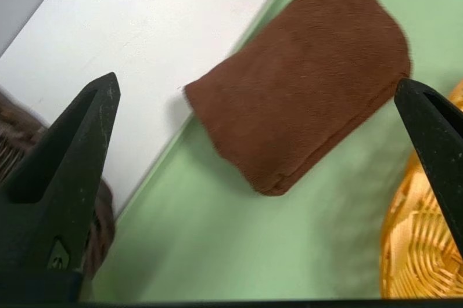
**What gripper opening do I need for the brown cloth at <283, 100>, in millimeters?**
81

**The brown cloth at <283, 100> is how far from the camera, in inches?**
8.0

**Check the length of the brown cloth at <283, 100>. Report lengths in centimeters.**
12.1

